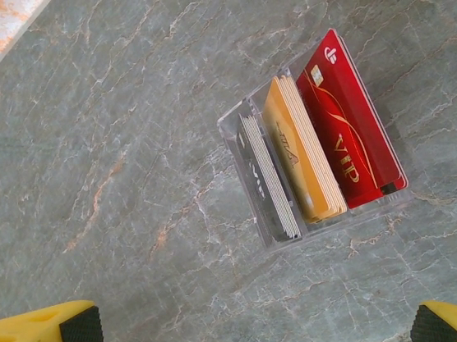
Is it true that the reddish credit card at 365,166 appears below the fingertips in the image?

No.

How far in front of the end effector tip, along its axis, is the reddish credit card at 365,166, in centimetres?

9.1 centimetres.

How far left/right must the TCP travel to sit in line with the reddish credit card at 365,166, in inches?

Right 2.3 inches.

